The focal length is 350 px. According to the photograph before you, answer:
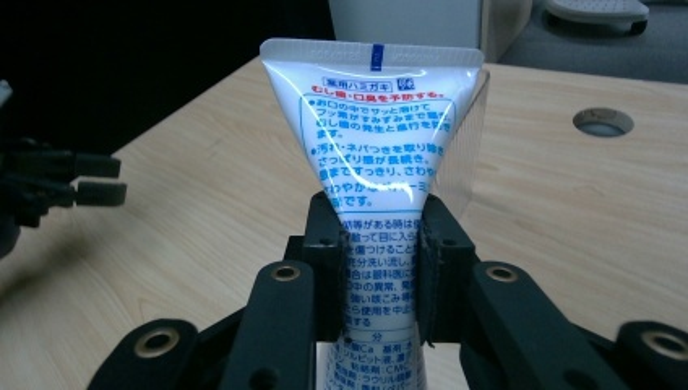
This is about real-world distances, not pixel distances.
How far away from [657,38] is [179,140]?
1.96 meters

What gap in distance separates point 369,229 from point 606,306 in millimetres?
227

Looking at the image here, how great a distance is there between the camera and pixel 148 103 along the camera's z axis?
121.1cm

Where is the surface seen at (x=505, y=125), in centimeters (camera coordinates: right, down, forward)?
(17.3, -7.3, 37.5)

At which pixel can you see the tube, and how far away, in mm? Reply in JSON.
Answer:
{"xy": [377, 132], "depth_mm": 94}

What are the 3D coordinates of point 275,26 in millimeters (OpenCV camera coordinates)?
(-297, -728, 1525)

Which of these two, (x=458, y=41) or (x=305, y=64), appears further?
(x=458, y=41)

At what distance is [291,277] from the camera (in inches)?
2.79

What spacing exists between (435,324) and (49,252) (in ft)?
1.53

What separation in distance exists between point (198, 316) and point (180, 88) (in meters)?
1.21

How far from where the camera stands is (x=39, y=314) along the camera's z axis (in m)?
0.33

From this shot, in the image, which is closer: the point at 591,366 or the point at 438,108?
the point at 591,366

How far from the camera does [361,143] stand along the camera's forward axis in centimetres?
9.3

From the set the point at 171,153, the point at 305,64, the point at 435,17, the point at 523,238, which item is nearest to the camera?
the point at 305,64

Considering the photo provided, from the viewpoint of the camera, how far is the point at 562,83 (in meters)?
0.41

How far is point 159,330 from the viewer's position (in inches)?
2.33

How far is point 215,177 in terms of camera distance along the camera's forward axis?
16.58 inches

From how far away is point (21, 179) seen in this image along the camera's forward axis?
11.59 inches
